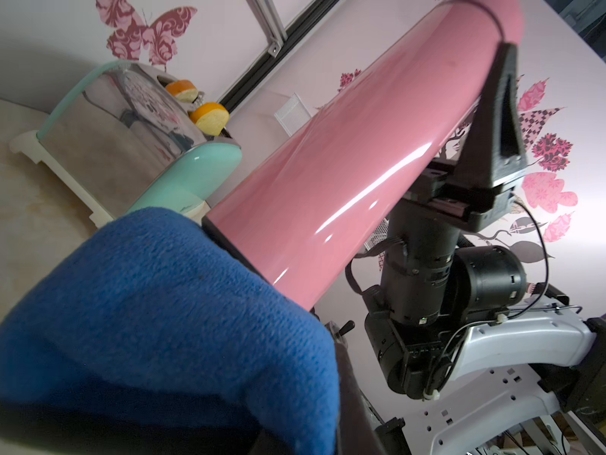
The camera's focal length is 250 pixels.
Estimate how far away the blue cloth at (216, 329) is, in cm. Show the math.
Physical size ≈ 7.5 cm
Endpoints: (26, 294), (334, 351)
Size in the image = √((334 - 26)² + (351 - 294)²) = 313 px
Depth = focal length × physical size / size in the image = 250 × 7.5 / 313 = 6.0 cm
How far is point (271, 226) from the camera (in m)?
0.092
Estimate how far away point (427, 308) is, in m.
0.223
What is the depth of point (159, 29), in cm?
48.3
